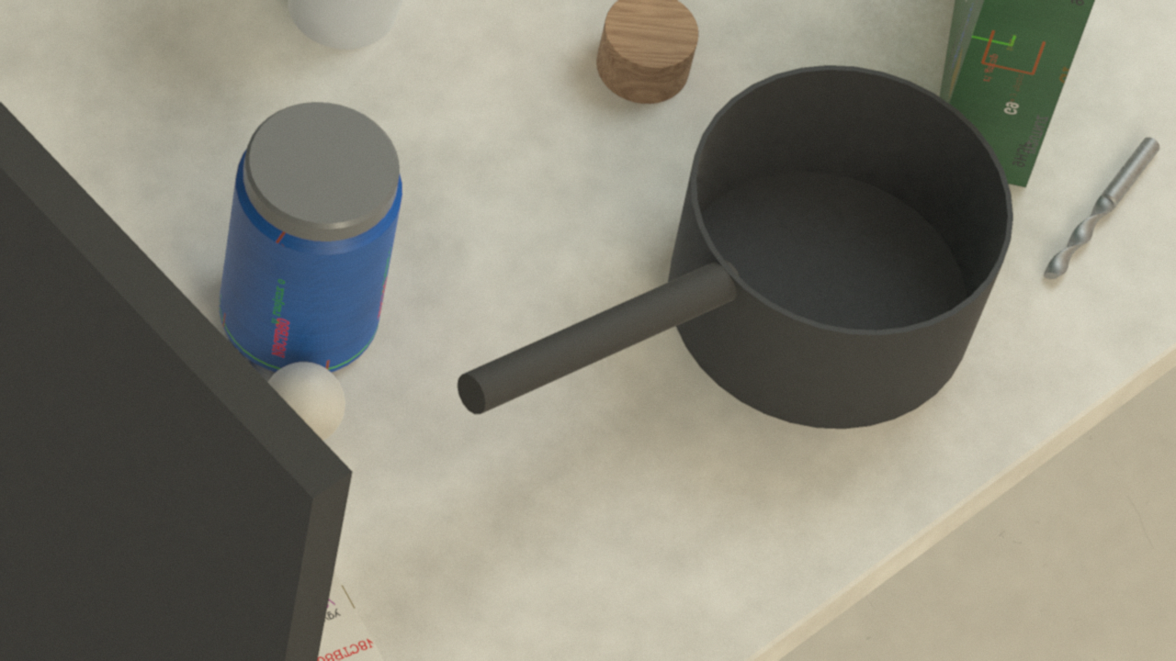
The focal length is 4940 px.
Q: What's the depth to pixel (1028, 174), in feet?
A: 8.8 feet.
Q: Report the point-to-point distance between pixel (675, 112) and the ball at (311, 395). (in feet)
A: 1.0 feet.
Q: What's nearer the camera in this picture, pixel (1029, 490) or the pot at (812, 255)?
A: The pot at (812, 255).
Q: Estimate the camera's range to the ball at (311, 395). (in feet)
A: 8.2 feet.
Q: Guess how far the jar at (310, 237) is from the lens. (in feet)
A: 8.1 feet.
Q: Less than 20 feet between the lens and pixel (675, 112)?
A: Yes.
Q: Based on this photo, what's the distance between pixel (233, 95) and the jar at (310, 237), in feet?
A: 0.7 feet.
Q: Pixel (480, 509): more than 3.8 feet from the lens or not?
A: Yes.
